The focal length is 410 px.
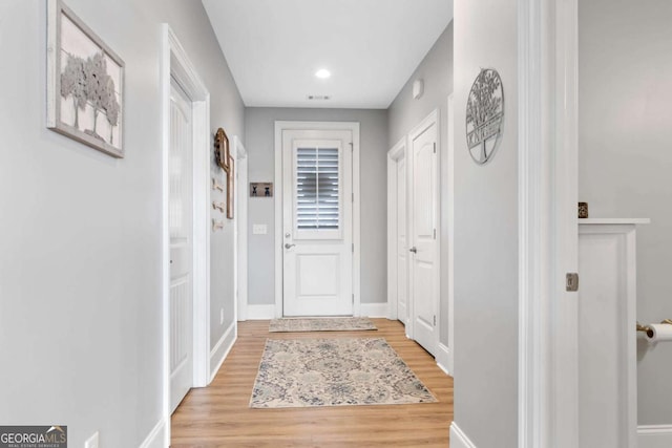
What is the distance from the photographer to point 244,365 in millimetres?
3277

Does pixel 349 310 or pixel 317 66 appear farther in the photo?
pixel 349 310

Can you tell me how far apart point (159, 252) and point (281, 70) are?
8.74 feet

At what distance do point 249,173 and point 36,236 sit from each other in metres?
4.14

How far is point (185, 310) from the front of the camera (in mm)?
2627

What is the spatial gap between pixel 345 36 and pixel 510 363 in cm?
279

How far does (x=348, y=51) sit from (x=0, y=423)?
3419 millimetres

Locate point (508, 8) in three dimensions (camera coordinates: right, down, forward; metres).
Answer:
(0.61, -0.76, 1.42)

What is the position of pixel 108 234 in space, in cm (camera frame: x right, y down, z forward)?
(-78, 4, 140)

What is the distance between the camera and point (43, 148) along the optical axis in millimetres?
1043

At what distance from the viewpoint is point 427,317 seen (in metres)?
3.67

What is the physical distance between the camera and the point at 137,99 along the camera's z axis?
1.67 meters

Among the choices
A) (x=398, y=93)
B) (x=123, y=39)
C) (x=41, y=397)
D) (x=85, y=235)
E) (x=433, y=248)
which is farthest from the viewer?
(x=398, y=93)

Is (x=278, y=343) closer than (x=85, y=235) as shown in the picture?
No

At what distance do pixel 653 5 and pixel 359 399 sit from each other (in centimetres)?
257

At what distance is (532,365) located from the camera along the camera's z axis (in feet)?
4.19

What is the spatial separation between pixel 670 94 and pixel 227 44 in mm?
3043

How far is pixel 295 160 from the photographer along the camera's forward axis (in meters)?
5.12

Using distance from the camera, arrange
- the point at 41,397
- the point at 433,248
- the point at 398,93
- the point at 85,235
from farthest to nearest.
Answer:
the point at 398,93 → the point at 433,248 → the point at 85,235 → the point at 41,397

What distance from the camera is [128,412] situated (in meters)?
1.56

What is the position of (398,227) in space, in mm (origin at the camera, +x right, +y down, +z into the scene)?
(747, 38, 4852)

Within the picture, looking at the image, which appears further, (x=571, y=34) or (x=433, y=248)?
(x=433, y=248)

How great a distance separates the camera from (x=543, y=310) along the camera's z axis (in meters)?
1.26
